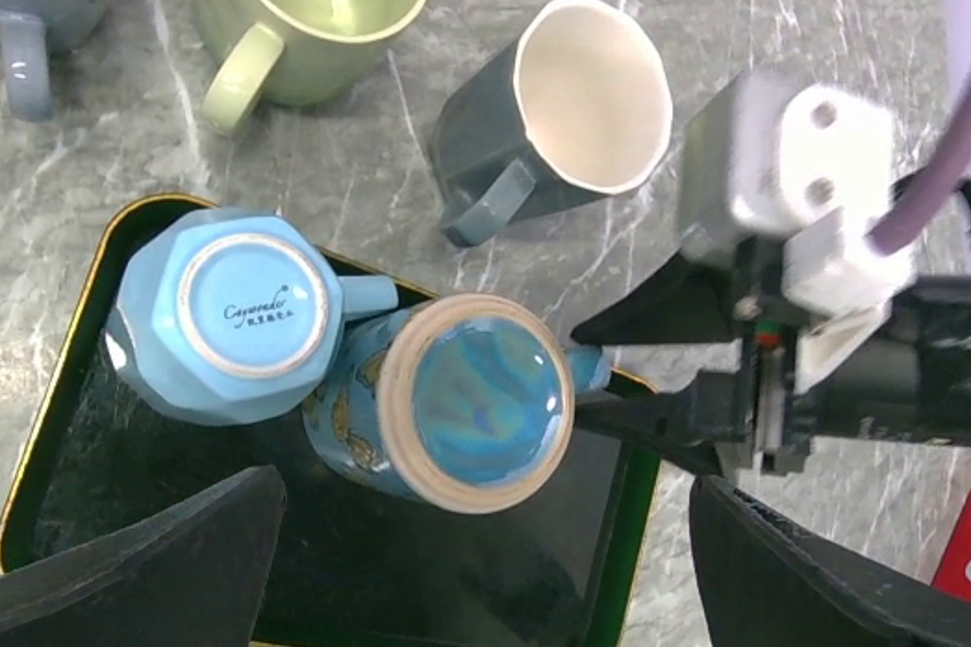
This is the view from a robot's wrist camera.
If the pale blue faceted mug at 445,399 were pushed toward the left edge of the photo, would it get horizontally farther from the light blue mug at 230,312?
Answer: No.
Moving the pale blue faceted mug at 445,399 only sideways to close the gap with the light blue mug at 230,312, does it go right or left?
Answer: Left.
